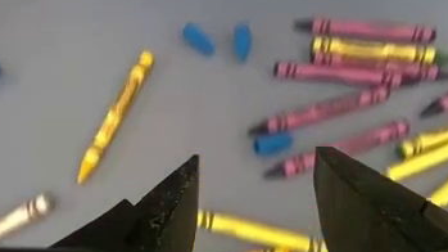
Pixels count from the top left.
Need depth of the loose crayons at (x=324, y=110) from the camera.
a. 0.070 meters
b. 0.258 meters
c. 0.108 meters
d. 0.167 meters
b
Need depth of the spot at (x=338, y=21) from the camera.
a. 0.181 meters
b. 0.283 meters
b
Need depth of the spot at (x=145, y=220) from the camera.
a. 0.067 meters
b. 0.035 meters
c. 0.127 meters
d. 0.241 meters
a
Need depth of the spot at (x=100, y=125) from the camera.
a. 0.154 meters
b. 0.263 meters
b
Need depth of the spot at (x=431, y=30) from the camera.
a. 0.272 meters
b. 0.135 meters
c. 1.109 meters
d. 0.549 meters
a
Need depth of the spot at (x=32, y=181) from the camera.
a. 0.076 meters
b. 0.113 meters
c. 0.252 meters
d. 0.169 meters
c
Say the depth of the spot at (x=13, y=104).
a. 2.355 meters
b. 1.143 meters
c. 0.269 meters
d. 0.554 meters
c
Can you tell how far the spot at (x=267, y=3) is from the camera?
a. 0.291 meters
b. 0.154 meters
a
